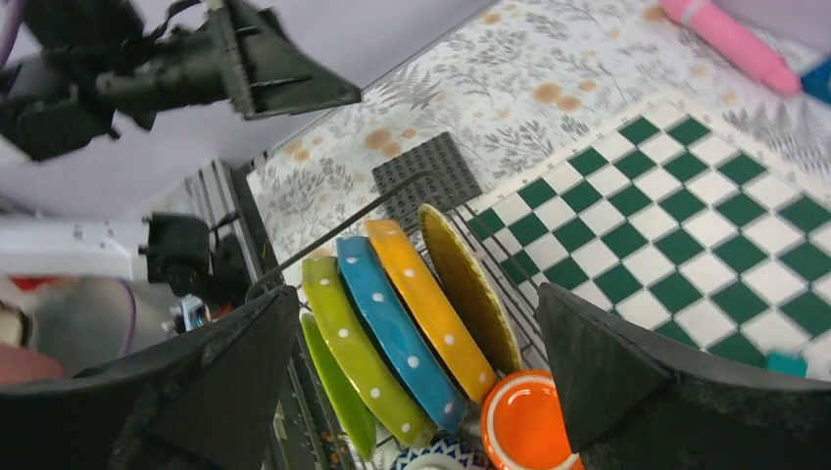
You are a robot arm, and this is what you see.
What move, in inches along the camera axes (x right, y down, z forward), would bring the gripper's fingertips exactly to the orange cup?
(3.0, 4.7, 6.3)

